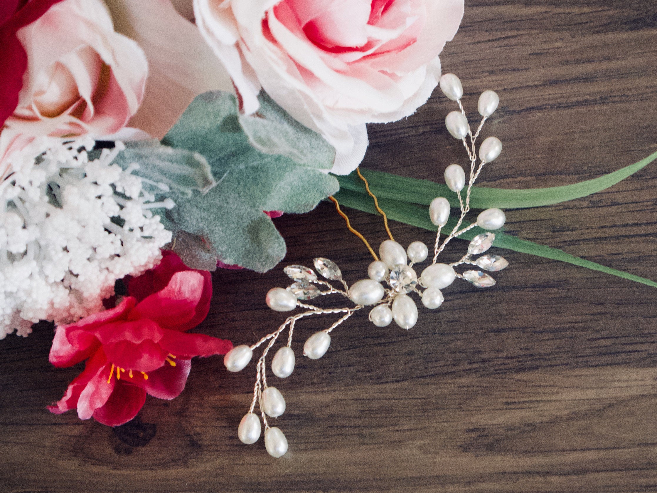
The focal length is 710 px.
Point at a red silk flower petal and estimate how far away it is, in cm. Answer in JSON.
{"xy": [83, 335], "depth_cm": 17.7}
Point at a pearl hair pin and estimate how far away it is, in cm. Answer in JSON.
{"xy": [380, 275], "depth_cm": 19.6}
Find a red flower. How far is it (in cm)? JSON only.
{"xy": [136, 345], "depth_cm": 18.0}
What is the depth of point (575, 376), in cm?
20.2
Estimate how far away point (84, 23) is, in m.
0.143
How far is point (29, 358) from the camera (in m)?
0.212
